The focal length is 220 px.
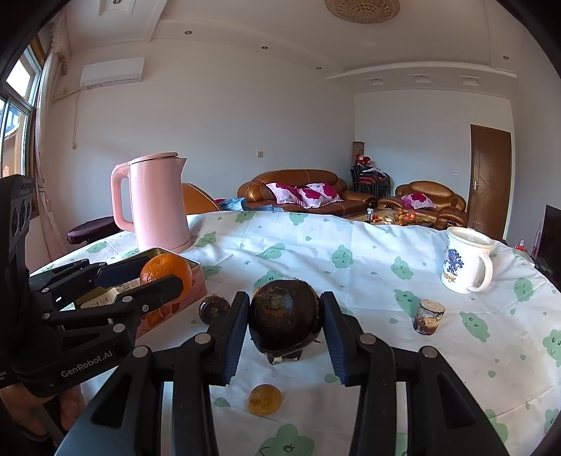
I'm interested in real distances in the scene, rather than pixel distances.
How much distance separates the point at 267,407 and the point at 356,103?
5308 mm

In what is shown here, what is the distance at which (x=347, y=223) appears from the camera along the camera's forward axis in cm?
45.1

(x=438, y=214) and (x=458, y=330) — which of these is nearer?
(x=458, y=330)

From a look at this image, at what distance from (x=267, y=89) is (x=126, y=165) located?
314.9 centimetres

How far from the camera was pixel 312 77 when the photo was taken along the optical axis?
3114 millimetres

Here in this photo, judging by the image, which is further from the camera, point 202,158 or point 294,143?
point 294,143

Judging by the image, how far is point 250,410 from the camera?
0.418 ft

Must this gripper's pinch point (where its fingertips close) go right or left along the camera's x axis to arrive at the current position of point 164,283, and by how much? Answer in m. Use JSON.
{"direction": "left", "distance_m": 0.082}

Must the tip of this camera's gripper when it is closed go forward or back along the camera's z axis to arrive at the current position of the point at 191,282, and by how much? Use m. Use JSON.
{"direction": "forward", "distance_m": 0.036}

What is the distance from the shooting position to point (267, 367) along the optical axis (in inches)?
7.19

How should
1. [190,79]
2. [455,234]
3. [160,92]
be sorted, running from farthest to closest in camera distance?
1. [190,79]
2. [160,92]
3. [455,234]

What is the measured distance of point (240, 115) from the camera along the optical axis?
2.559 metres

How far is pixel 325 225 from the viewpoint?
0.462 m

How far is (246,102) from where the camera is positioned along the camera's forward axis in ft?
8.375

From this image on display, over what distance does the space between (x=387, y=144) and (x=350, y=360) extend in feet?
15.438

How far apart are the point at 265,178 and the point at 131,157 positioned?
5.835ft

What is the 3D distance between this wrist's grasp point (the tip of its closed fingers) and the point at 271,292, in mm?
19

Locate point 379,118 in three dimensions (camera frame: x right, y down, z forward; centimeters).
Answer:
(203.1, -259.8, 369.1)

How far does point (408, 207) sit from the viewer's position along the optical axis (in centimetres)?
286.3

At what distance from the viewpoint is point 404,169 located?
3.616 metres

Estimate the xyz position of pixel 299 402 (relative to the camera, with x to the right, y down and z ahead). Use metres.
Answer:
(0.014, 0.135, 0.144)

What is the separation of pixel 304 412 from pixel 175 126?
9.123ft

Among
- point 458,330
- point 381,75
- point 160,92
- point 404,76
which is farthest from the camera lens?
point 381,75

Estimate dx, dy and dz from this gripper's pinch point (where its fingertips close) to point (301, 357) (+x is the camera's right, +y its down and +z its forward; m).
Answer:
(0.018, 0.081, 0.065)

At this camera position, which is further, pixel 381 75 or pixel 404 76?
pixel 381 75

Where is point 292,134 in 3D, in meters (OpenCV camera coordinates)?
(0.159, -1.743, 3.204)

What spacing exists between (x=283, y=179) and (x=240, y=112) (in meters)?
1.155
